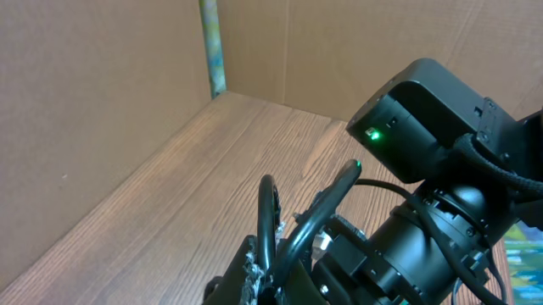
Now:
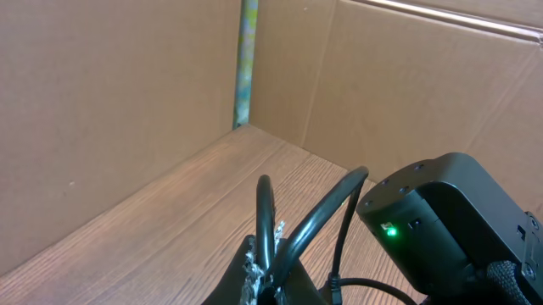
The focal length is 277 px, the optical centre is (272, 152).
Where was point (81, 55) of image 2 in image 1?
[39, 42]
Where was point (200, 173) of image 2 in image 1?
[189, 146]
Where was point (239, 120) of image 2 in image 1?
[217, 89]
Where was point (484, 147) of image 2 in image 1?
[456, 71]
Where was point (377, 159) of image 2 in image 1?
[358, 102]
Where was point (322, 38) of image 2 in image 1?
out of view
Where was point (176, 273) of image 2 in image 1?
[187, 240]
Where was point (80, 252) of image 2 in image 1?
[90, 239]
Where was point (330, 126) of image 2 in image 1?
[307, 78]
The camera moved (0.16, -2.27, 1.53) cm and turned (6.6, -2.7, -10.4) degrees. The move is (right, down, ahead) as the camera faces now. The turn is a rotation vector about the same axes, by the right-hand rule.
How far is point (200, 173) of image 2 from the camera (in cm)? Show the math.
In image 1: (189, 146)
Lens distortion: small
Without the rotation = (189, 146) rotated by (-6.6, 2.7, 10.4) degrees = (202, 164)
Parallax in y = 164 - 173 = -9 px, too small to triangulate
Estimated depth ≈ 73.1 cm
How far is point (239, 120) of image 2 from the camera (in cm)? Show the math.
In image 1: (217, 89)
Lens distortion: small
Without the rotation = (217, 89) rotated by (-6.6, 2.7, 10.4) degrees = (240, 115)
Parallax in y = 115 - 120 = -5 px, too small to triangulate
Estimated depth ≈ 92.9 cm
